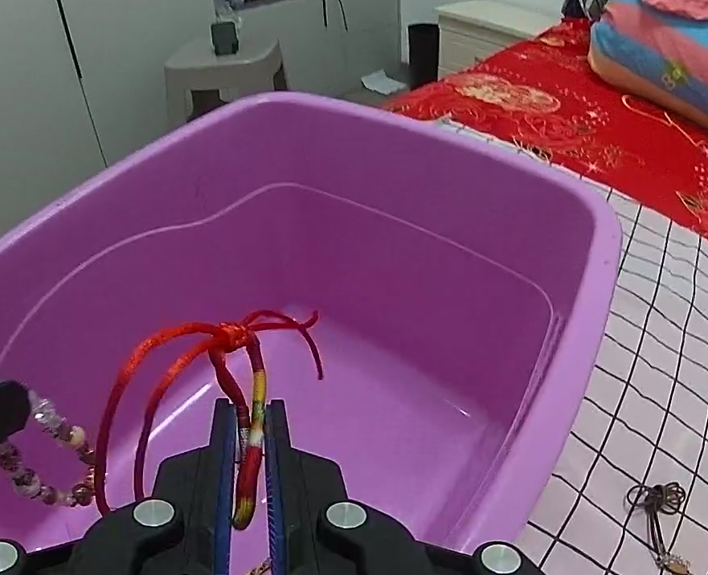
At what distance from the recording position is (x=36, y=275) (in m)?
0.22

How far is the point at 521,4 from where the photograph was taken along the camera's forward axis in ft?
5.66

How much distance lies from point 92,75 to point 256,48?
49.1cm

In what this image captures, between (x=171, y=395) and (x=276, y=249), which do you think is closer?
(x=171, y=395)

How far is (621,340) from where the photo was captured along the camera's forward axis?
0.41m

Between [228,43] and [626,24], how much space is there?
97.1 centimetres

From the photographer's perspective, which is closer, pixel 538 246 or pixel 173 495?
pixel 173 495

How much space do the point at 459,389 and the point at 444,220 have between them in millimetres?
128

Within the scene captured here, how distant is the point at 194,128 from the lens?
28.2cm

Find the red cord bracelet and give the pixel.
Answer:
(246,400)

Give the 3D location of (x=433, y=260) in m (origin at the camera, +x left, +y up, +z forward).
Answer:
(-0.052, 0.017, 0.317)

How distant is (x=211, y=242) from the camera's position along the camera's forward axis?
1.065 feet

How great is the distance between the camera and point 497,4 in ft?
5.67

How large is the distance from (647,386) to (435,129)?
0.947 feet

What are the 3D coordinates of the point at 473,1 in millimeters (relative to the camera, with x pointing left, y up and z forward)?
(-542, 1143, 1731)

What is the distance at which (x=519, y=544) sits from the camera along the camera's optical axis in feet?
0.93

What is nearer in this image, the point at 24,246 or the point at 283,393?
the point at 24,246

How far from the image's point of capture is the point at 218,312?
1.167 ft
